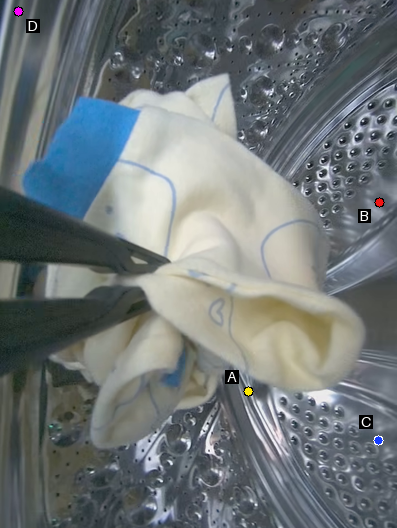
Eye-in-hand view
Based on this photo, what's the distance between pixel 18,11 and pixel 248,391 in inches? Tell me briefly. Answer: Straight line: 12.8 in.
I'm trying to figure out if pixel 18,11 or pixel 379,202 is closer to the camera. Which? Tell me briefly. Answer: Pixel 18,11 sits closer.
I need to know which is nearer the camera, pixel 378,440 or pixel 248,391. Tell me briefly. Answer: Pixel 378,440, it seems.
